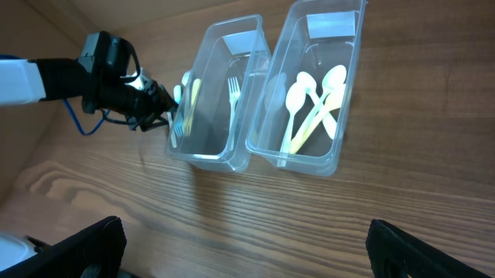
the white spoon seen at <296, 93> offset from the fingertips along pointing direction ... 398 mm.
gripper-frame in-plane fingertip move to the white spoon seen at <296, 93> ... Right: 95 mm, down: 50 mm.
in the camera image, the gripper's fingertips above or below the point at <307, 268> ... Above.
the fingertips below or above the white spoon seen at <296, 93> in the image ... Below.
